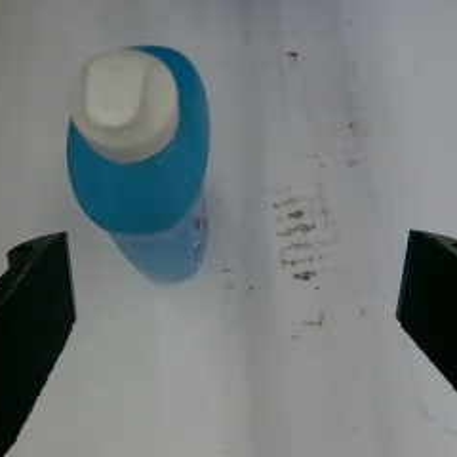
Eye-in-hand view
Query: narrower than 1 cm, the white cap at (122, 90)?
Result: no
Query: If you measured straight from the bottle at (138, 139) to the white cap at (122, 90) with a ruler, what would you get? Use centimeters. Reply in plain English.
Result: I'd say 1.4 cm.
